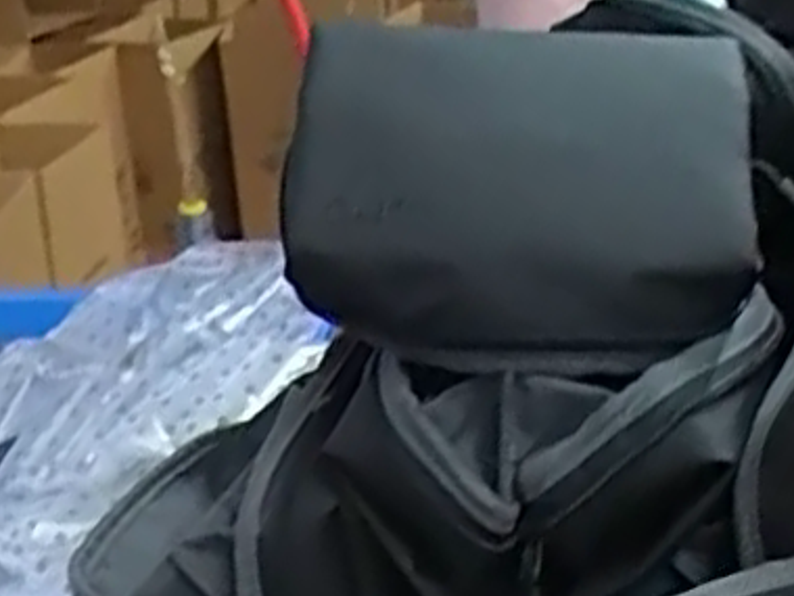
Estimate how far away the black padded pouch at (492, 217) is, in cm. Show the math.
Endpoints: (280, 195), (753, 198)
Real size ≈ 16.4 cm
Size in the image = √((753 - 280)² + (198 - 195)²) = 473 px
Focal length ≈ 1370 px
Depth = focal length · real size / size in the image = 1370 · 16.4 / 473 = 47.5 cm
